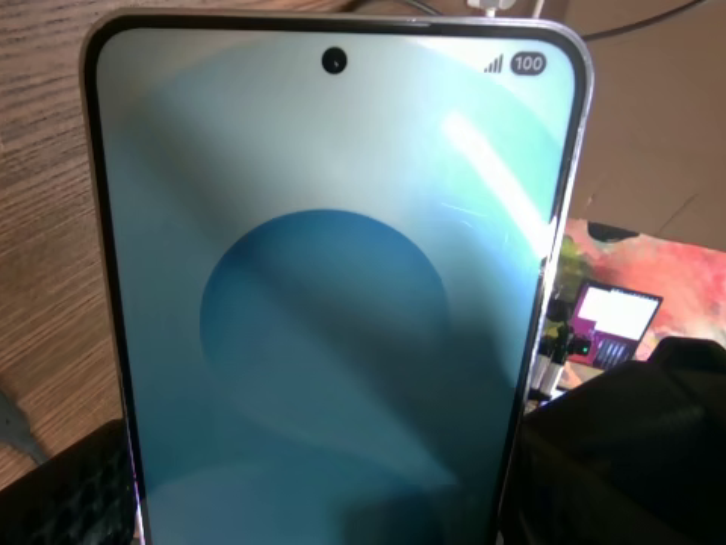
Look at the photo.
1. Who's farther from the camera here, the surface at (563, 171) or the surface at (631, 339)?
The surface at (631, 339) is further.
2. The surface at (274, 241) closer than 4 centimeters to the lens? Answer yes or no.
No
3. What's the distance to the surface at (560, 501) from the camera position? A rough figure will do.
Around 8 centimeters.
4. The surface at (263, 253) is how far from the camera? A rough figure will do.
7 centimeters, roughly.
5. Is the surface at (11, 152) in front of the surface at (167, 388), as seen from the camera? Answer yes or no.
No
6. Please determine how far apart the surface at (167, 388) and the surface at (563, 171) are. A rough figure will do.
Estimated: 7 centimeters.
